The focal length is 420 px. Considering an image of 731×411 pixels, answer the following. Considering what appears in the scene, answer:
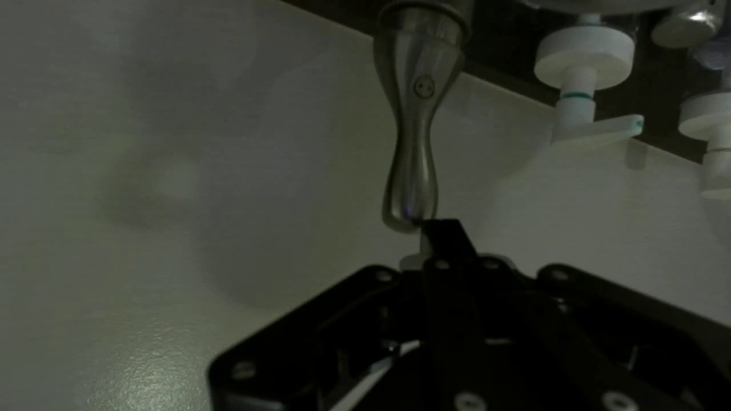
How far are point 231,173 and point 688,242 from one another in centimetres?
45.9

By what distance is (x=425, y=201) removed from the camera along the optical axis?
0.611 ft

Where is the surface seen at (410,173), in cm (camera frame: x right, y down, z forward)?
(1.9, -1.5, 19.1)

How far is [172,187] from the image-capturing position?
0.963ft

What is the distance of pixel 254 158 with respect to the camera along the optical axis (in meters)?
0.31

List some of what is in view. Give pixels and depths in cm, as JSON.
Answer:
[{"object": "handle", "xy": [412, 143], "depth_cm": 19.8}]

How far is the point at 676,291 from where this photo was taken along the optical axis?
443mm

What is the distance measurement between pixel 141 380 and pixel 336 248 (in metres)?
0.17

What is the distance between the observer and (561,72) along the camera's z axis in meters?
0.28

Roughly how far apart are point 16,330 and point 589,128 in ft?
1.26

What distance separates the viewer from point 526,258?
0.39 metres

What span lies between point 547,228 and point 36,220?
1.307 feet

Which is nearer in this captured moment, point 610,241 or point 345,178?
point 345,178

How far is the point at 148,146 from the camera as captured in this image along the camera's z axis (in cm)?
28.7

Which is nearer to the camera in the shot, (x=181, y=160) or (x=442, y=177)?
(x=181, y=160)

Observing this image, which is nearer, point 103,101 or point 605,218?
point 103,101

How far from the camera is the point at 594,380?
0.07 metres

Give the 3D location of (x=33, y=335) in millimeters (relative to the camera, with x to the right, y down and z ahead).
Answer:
(-219, 84, 275)
